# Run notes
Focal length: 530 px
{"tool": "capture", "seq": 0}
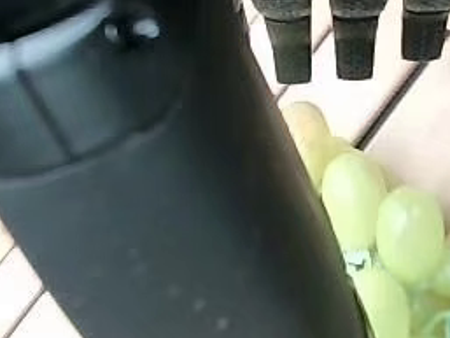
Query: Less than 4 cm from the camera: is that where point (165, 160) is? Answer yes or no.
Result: No
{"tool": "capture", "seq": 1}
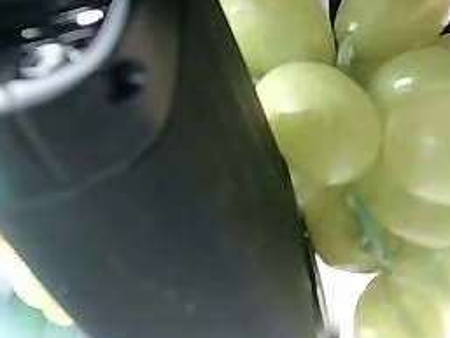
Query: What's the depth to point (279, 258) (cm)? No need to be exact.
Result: Approximately 9 cm
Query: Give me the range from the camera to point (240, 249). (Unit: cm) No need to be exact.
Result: Approximately 8 cm
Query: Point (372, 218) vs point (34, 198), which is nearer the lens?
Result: Point (34, 198)
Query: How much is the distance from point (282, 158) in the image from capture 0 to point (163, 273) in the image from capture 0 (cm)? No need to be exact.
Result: Approximately 2 cm
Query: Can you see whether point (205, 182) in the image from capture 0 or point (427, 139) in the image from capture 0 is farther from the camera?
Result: Point (427, 139) in the image from capture 0
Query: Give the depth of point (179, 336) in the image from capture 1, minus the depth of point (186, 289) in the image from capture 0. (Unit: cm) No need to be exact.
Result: 2 cm
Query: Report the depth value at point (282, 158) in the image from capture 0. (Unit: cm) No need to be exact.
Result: Approximately 7 cm
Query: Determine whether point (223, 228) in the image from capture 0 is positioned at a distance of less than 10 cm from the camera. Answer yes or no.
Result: Yes
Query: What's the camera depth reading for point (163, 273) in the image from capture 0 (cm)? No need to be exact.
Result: Approximately 7 cm
